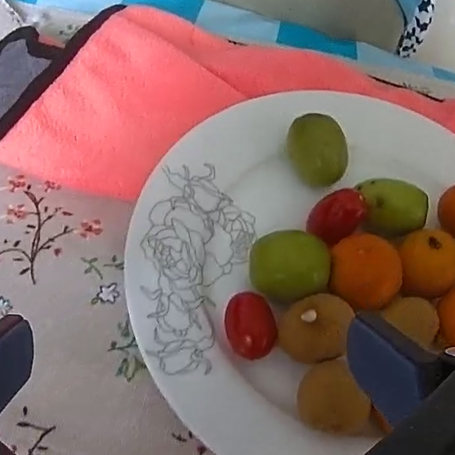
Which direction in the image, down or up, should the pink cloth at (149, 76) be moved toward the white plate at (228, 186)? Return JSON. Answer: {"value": "down"}
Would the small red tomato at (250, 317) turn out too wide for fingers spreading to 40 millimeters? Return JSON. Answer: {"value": false}
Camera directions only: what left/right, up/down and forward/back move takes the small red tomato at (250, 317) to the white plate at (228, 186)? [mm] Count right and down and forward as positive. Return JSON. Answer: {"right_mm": -6, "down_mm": -50, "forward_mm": 49}
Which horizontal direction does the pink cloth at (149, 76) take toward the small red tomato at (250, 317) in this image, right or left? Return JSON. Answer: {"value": "right"}
